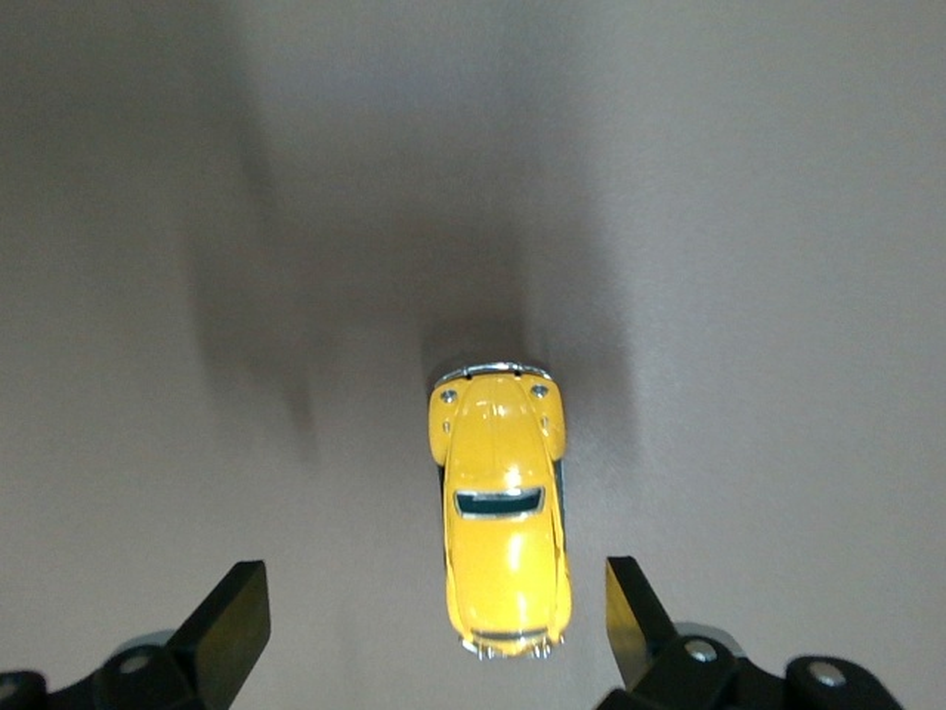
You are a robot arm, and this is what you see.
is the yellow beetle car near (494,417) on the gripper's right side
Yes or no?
Yes
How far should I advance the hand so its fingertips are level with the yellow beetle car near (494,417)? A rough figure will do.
About 1 cm
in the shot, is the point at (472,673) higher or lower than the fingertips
Lower
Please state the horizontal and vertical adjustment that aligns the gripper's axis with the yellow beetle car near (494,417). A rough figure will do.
Right by 2 cm and up by 4 cm
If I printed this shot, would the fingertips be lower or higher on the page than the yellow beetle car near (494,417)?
Lower
